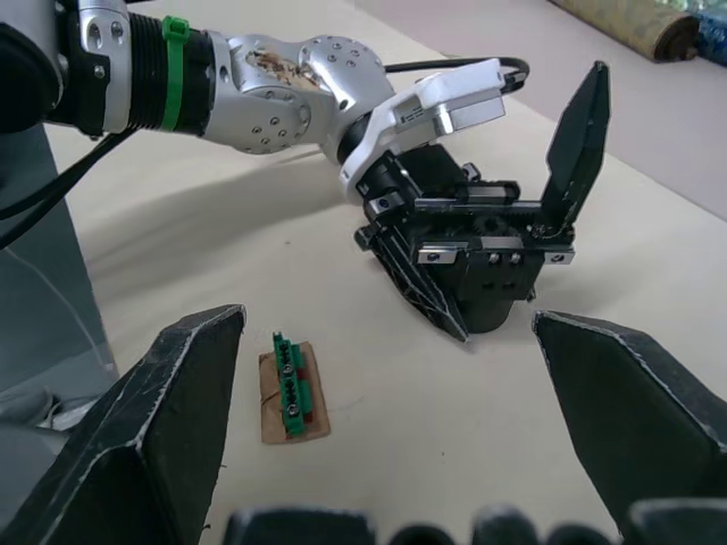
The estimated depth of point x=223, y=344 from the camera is 87 mm.
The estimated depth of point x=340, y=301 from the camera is 252 mm.
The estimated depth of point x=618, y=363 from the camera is 74 mm.
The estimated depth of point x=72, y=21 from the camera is 192 mm.
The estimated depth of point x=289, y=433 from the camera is 197 mm.
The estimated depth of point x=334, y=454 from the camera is 195 mm.
